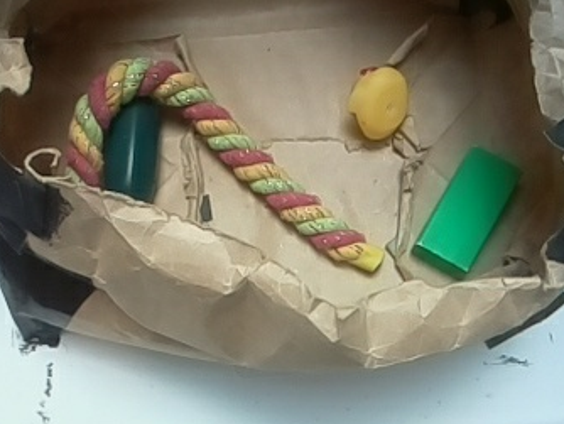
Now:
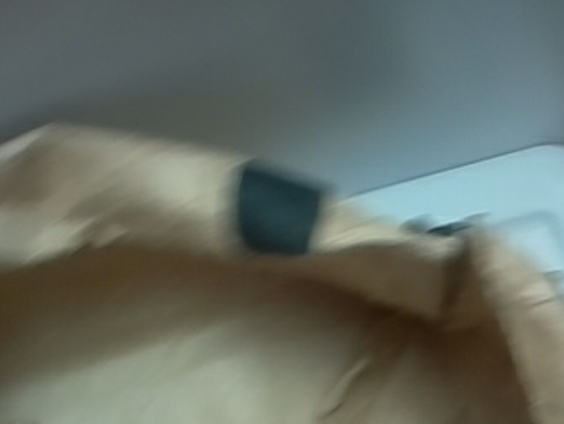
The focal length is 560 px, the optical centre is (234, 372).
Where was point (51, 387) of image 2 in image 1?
[209, 21]
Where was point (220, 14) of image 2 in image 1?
out of view
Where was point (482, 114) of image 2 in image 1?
out of view
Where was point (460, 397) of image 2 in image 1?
[479, 84]
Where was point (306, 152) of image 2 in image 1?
out of view
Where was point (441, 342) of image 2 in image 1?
[474, 48]
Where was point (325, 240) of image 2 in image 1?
out of view
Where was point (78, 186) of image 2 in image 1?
out of view
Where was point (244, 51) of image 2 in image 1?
out of view
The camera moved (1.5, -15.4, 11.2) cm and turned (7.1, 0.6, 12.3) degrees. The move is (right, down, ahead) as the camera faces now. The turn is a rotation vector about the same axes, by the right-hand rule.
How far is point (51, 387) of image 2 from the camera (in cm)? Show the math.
Same point in image 1: (209, 21)
Lens distortion: too large to triangulate
Depth ≈ 21.1 cm
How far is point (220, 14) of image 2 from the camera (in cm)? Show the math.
Same point in image 1: out of view, so can't triangulate
Depth ≈ 12.4 cm
